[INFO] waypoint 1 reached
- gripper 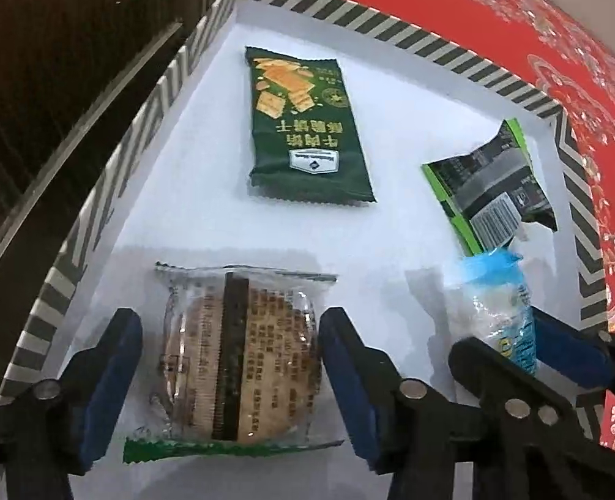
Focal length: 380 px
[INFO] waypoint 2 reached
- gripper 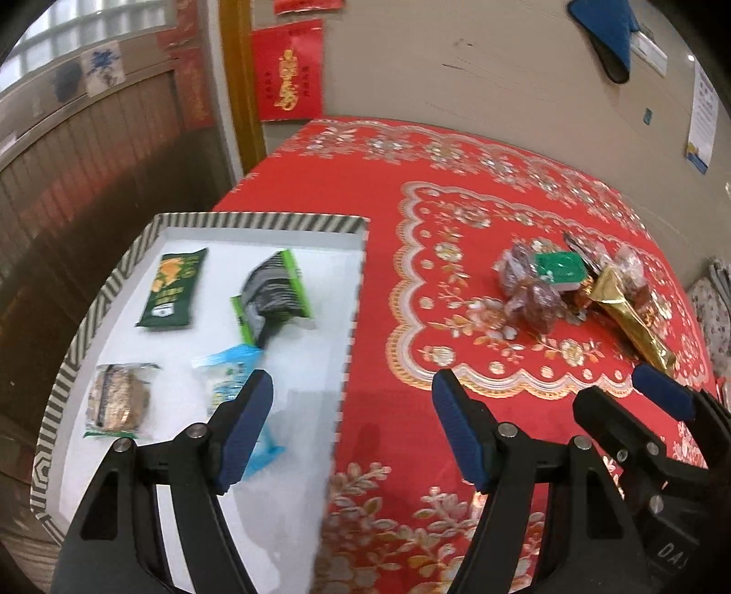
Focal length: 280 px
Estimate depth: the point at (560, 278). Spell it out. twenty centimetres
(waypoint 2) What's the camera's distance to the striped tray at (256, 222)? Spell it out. twenty-four centimetres
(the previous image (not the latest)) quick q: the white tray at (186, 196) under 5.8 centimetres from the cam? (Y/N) N
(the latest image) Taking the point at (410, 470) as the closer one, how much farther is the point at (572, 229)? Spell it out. seventeen centimetres
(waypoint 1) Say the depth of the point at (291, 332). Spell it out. eleven centimetres
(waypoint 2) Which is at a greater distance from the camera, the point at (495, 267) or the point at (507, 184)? the point at (507, 184)
